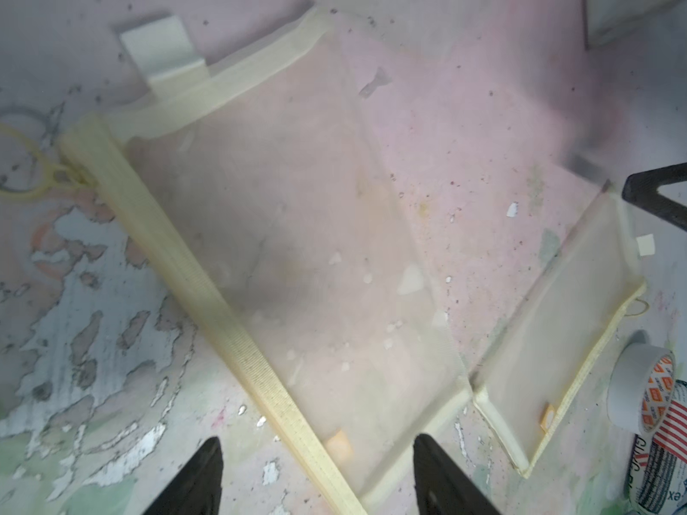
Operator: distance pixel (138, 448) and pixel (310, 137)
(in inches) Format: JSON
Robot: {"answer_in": 5.9}
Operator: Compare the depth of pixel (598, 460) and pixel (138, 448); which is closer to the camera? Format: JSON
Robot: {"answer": "pixel (138, 448)"}
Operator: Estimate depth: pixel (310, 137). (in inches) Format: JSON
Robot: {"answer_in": 5.5}
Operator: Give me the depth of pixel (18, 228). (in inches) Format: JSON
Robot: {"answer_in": 3.5}
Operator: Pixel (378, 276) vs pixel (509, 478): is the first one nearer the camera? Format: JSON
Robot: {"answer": true}
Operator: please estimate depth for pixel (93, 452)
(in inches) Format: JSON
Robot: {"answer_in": 4.0}
